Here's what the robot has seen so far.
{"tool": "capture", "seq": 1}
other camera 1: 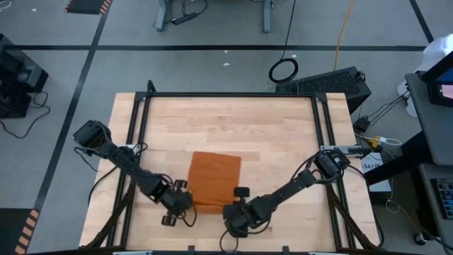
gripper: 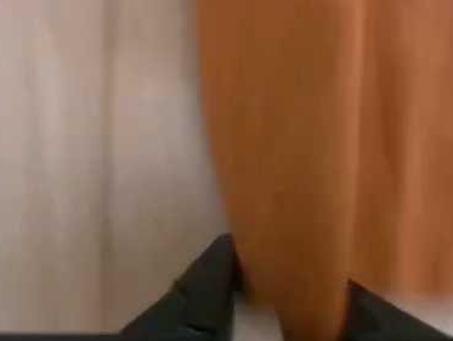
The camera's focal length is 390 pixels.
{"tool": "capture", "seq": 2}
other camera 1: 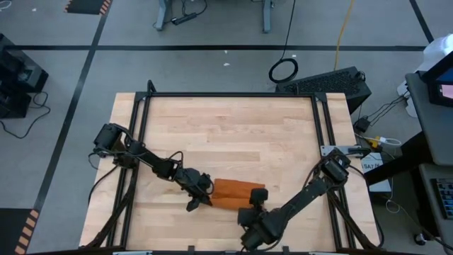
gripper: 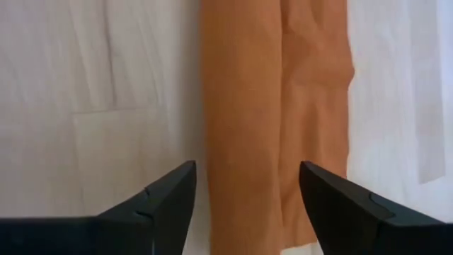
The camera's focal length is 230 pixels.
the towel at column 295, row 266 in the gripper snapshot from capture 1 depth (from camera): 8.8 centimetres
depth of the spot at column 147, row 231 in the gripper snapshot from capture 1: 10.8 centimetres
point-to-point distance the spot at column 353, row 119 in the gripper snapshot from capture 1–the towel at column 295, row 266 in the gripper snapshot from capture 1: 4.8 centimetres
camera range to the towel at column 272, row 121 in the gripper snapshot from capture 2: 13.1 centimetres
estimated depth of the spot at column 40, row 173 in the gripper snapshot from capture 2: 11.1 centimetres
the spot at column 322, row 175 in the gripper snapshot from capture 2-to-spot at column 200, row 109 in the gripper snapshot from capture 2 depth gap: 5.3 centimetres
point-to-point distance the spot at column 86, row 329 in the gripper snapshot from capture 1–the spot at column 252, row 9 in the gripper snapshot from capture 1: 9.8 centimetres
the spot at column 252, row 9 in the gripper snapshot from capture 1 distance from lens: 11.2 centimetres
